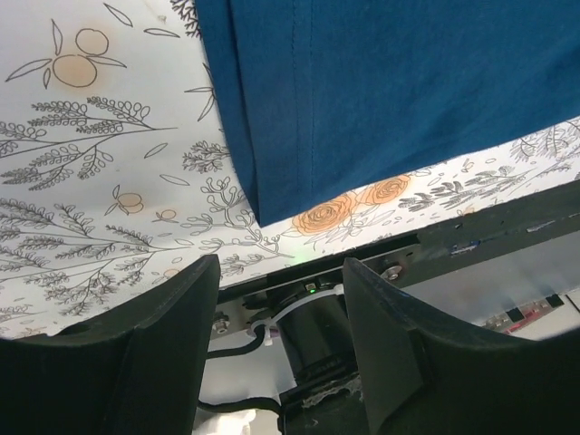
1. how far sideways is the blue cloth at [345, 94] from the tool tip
2.5 cm to the right
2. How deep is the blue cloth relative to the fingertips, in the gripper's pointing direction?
Around 4.4 cm
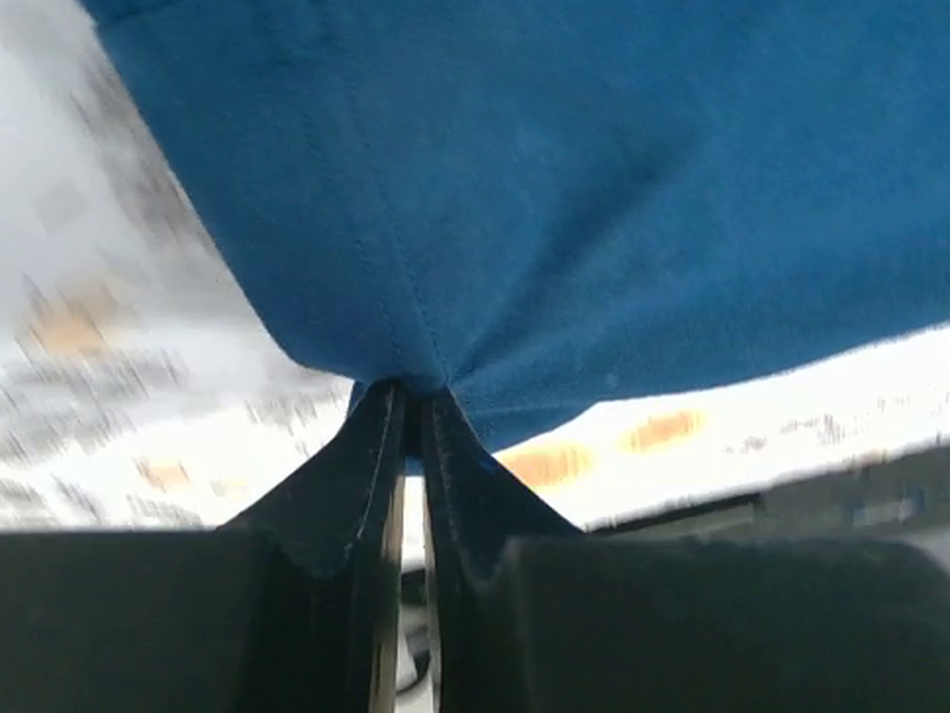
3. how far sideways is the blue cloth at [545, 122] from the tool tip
2.3 cm to the right
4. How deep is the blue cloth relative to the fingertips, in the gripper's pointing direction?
Around 2.5 cm
